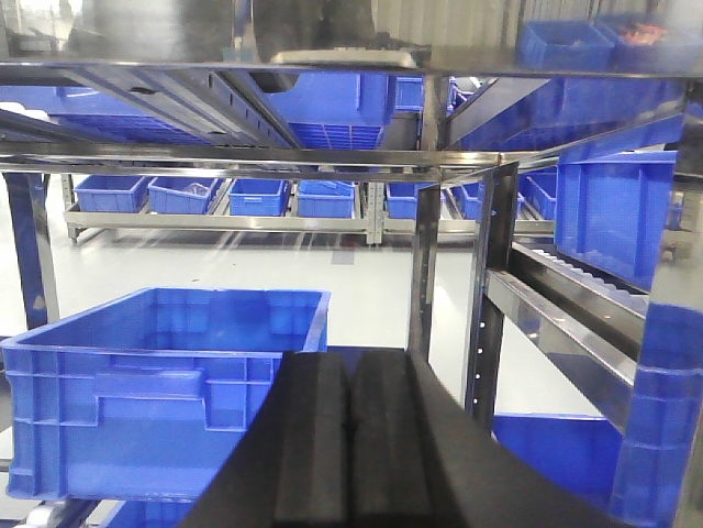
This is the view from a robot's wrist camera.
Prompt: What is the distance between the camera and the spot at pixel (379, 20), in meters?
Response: approximately 0.256 meters

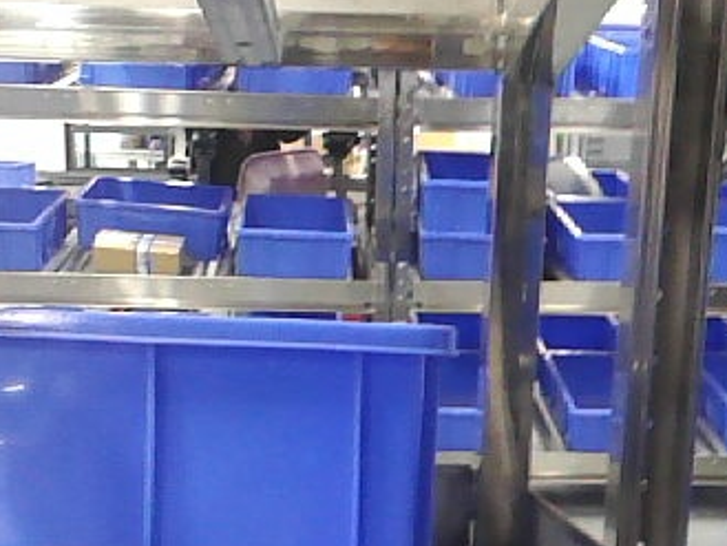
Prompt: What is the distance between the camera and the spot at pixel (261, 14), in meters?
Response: approximately 0.784 meters

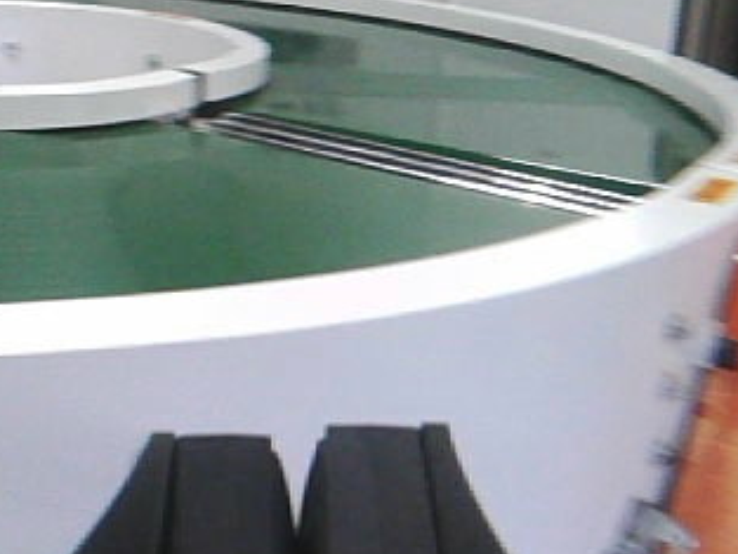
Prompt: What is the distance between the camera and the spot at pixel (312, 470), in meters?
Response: approximately 0.113 meters

